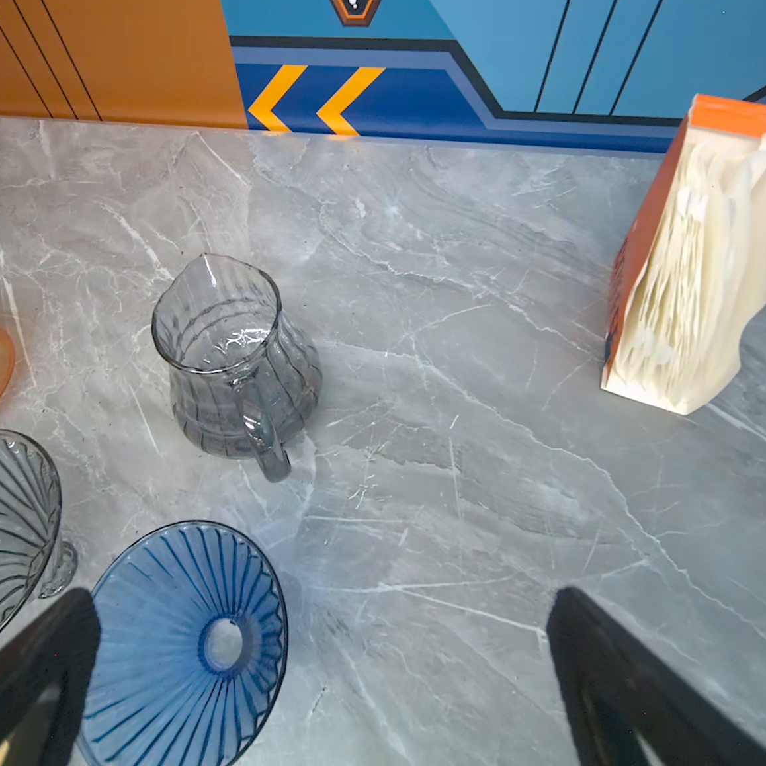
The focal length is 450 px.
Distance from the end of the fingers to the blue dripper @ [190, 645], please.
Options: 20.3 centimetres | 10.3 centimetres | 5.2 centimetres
20.3 centimetres
